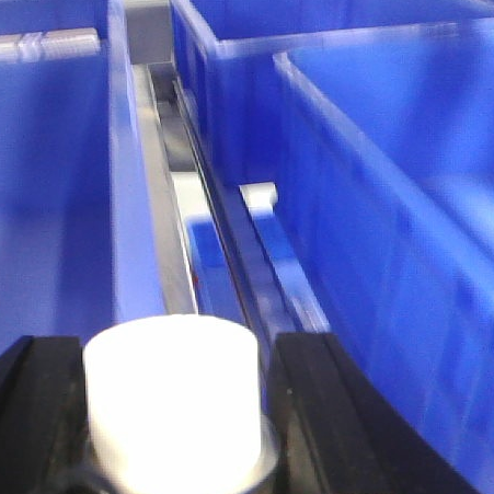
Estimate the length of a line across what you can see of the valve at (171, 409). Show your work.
Physical size ~ 3.0 cm
Endpoints: (88, 416), (260, 403)
Size in the image = sqrt((260 - 88)**2 + (416 - 403)**2) = 172 px
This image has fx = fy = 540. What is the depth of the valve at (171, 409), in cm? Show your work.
Distance = focal length * physical size / size in the image = 540 * 3.0 / 172 = 9.4 cm
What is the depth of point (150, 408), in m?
0.091
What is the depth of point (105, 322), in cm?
44.7
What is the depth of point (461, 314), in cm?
25.3
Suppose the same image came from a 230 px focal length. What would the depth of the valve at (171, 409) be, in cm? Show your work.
Distance = focal length * physical size / size in the image = 230 * 3.0 / 172 = 4.0 cm
